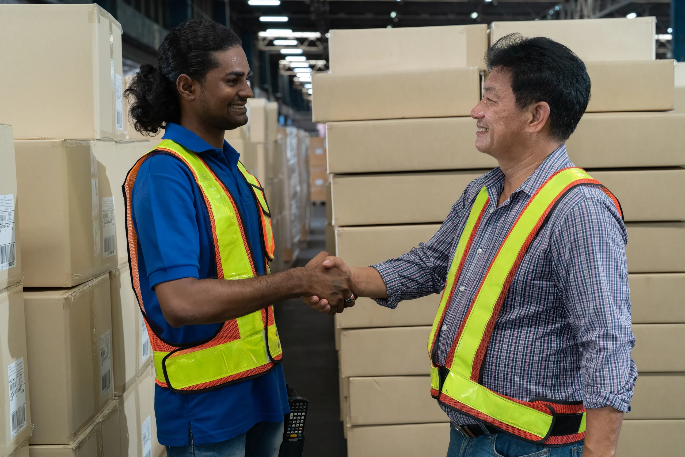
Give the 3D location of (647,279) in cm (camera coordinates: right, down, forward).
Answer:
(139, 23, 267)

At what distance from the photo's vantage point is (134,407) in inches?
90.4

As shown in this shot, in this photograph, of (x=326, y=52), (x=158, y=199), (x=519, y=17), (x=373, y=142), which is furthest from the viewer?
(x=326, y=52)

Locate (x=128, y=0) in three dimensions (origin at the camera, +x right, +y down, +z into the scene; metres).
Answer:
(-3.36, -3.59, 9.20)

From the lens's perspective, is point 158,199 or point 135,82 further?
point 135,82

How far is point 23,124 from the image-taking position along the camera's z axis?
6.21ft

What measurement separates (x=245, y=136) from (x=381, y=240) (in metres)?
3.05

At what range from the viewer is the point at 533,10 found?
664 inches

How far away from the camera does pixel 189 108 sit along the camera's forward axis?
5.53 ft

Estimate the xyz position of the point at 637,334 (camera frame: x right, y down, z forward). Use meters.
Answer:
(1.36, 0.49, 2.70)

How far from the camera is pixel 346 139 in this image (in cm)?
263

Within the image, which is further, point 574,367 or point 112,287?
point 112,287

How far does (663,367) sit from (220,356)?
7.14ft

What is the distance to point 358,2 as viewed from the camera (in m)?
17.3

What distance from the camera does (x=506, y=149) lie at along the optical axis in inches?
61.2

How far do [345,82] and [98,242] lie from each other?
131 centimetres

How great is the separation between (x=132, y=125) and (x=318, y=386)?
8.30ft

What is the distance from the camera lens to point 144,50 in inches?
412

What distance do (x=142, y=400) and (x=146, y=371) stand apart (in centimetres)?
12

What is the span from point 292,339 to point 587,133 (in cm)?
402

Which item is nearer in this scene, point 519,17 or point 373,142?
point 373,142

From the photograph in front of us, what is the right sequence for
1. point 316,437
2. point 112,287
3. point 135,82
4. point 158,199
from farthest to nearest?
point 316,437
point 112,287
point 135,82
point 158,199

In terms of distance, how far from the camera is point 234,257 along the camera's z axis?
1542mm
